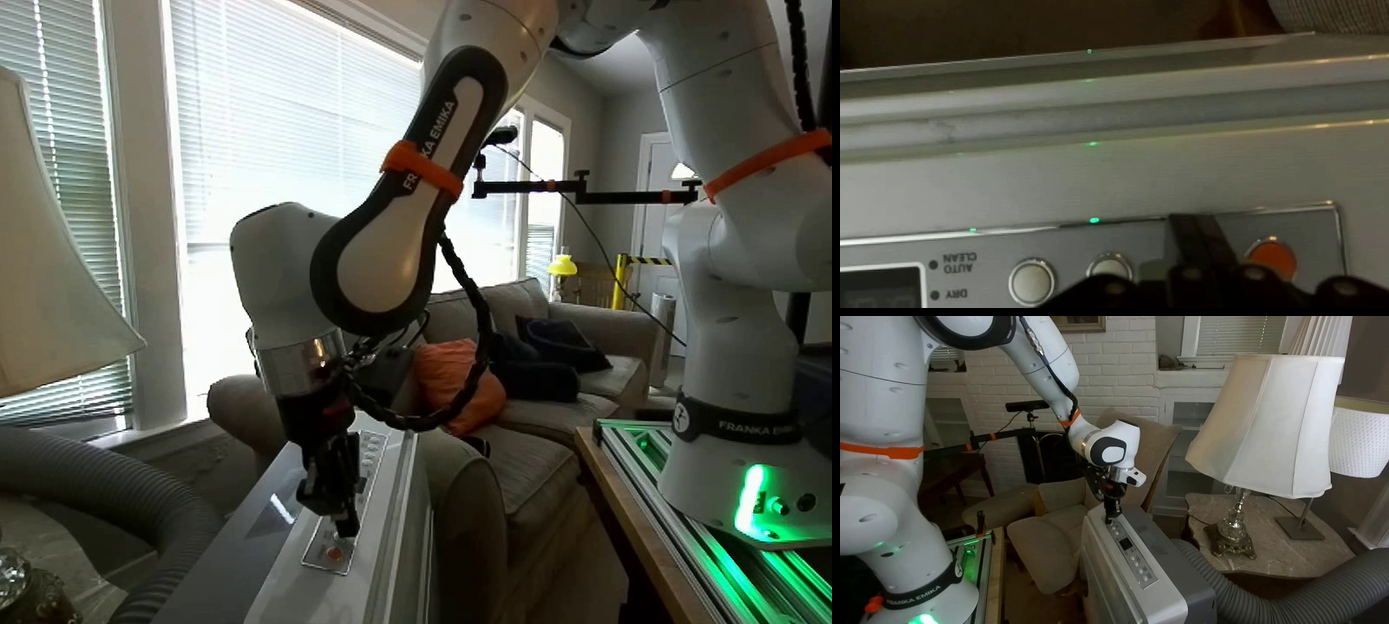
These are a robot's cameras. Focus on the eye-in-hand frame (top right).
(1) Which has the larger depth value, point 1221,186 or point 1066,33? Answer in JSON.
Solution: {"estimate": "point 1066,33"}
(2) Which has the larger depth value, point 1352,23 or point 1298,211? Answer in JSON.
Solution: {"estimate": "point 1352,23"}
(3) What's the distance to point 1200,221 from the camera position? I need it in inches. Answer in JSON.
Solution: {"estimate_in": 6.4}
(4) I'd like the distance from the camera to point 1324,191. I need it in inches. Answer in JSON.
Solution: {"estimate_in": 7.2}
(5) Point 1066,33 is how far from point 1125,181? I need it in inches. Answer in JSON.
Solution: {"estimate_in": 33.2}
